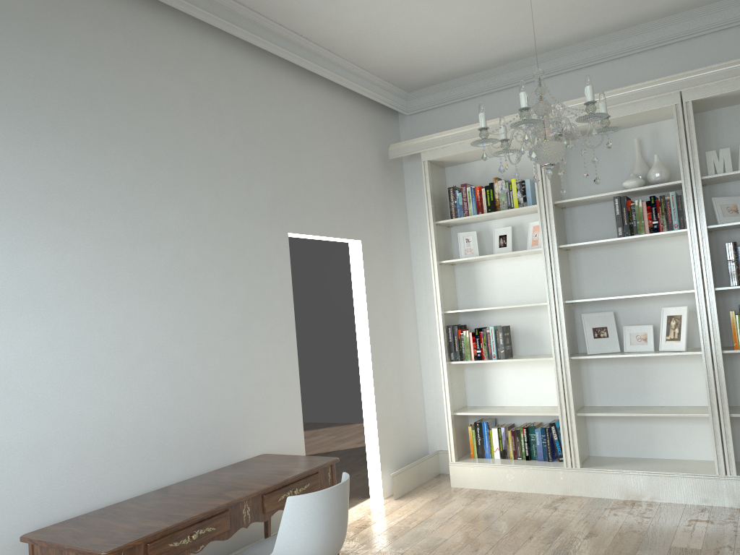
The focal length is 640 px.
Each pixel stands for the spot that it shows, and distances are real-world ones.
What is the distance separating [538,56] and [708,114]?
4.36 feet

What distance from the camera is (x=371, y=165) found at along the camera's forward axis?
5.30 meters

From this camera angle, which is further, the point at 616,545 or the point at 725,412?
the point at 725,412

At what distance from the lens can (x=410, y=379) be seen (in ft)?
17.9

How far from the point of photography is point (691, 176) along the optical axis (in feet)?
13.8

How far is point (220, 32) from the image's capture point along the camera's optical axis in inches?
154

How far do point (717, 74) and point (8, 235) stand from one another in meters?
4.16

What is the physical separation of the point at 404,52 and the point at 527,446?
10.2 feet

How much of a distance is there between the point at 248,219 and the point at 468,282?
221 centimetres

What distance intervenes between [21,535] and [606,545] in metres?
2.97

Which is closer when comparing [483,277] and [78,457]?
[78,457]

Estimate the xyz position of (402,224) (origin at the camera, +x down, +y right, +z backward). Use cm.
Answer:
(-47, 28, -563)

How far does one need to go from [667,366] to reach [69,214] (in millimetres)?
4007

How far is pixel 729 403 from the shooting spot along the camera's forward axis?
4409 mm

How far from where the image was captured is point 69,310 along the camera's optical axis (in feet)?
9.45

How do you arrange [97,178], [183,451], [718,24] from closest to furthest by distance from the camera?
[97,178], [183,451], [718,24]

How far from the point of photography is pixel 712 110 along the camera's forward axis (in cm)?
448

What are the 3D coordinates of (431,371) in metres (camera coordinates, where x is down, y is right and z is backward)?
(0.82, 0.53, -5.61)

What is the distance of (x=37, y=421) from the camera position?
2.70 meters

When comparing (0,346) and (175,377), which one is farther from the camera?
(175,377)

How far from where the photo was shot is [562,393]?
4.63 metres

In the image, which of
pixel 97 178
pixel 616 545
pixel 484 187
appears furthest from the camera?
pixel 484 187

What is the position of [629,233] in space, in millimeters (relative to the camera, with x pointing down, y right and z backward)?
(-309, 1804, -4450)
